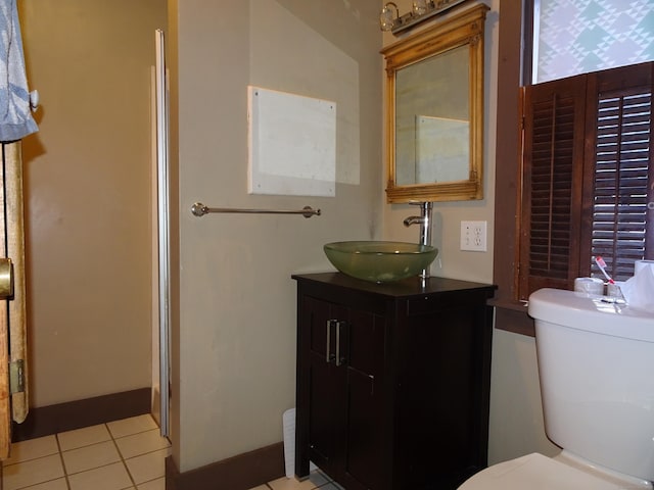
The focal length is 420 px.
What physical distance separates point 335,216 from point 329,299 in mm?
484

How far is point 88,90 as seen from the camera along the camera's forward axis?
7.04ft

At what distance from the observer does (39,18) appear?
202 cm

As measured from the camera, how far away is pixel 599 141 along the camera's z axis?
1.28m

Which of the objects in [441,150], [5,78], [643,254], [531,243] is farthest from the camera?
[441,150]

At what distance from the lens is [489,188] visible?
1.59 metres

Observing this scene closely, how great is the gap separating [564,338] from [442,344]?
0.40 m

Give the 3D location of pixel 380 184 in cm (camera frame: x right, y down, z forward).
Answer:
(26, -30, 206)

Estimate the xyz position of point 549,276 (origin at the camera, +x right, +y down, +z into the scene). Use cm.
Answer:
(75, 11, 141)

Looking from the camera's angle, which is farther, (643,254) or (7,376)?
(643,254)

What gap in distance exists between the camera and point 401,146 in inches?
76.6

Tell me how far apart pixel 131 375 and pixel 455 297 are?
1830mm

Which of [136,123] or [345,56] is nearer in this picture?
[345,56]

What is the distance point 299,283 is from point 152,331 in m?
1.09

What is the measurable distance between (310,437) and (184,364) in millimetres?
592

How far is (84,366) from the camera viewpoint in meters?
2.19

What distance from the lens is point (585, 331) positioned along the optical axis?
1065mm

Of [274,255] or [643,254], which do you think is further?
[274,255]

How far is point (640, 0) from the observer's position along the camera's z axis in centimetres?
122

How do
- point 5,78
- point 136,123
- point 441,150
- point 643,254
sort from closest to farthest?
point 5,78, point 643,254, point 441,150, point 136,123

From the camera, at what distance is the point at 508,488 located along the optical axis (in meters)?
0.99

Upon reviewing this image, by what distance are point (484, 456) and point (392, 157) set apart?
4.29 feet

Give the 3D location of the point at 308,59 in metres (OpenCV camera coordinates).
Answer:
(-0.08, -0.80, 1.81)
